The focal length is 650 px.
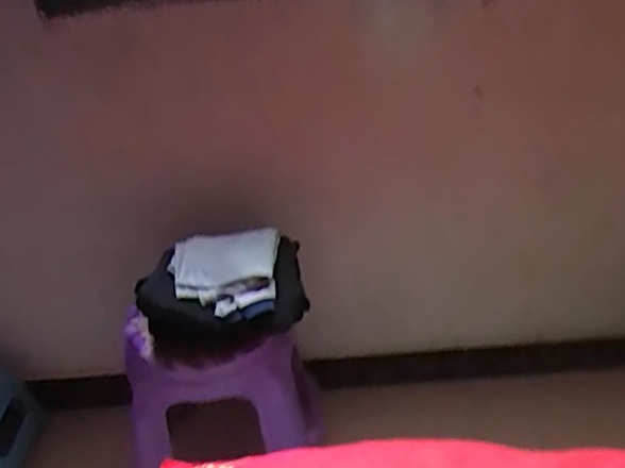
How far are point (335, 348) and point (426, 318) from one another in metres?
0.238

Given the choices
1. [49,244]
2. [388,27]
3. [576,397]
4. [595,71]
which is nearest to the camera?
[49,244]

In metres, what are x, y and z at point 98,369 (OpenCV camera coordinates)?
(-0.479, 0.303, 1.450)

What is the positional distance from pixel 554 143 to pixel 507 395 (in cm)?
58.3

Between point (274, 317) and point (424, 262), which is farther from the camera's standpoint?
point (424, 262)

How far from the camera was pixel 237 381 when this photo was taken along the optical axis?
3.406 feet

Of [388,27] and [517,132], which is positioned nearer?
[388,27]

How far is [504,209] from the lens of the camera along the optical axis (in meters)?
1.400

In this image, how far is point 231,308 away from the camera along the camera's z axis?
3.146 feet

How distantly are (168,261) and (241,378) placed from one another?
22.0 cm

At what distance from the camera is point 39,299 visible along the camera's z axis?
111.8 centimetres

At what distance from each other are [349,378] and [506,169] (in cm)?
56.4

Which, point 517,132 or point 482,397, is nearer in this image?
point 517,132

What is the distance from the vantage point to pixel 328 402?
143.3 centimetres

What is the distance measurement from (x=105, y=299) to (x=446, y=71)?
0.764 metres

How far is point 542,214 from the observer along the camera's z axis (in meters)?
1.393

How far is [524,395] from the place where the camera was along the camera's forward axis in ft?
4.873

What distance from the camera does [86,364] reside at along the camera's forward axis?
4.650 ft

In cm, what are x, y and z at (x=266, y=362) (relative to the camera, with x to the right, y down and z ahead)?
(-7.3, 20.3, 102.9)

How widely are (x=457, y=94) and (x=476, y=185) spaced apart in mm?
239

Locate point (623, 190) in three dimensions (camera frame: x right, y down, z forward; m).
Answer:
(0.656, -0.091, 1.367)

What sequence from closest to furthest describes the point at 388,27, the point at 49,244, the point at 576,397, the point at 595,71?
the point at 49,244 → the point at 388,27 → the point at 595,71 → the point at 576,397

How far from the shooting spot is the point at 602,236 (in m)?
1.410
